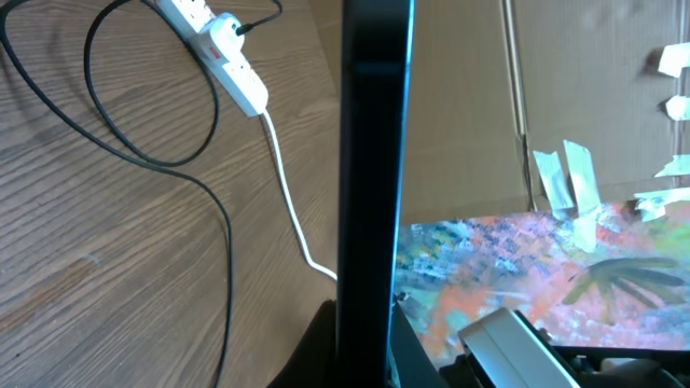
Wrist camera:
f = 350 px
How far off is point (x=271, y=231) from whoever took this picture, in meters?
0.588
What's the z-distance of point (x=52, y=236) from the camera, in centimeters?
29.7
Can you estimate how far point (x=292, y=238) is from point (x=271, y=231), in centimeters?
6.6
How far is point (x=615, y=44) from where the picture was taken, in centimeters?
73.7
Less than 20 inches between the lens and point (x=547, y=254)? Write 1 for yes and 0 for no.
0
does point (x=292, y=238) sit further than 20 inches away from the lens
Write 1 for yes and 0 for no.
1
